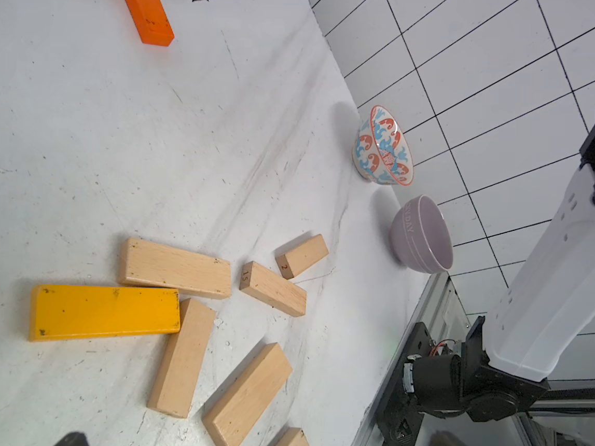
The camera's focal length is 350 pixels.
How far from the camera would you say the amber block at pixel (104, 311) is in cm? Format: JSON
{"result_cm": 20.0}
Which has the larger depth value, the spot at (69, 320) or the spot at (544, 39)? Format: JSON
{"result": "spot at (544, 39)"}
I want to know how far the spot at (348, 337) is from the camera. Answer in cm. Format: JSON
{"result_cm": 41.9}
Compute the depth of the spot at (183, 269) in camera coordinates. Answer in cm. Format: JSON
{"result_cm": 25.5}
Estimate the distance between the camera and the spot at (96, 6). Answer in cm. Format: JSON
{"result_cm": 28.3}
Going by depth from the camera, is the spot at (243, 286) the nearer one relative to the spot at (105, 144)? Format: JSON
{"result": false}
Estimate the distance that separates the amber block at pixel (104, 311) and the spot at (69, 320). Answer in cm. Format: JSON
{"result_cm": 2.1}
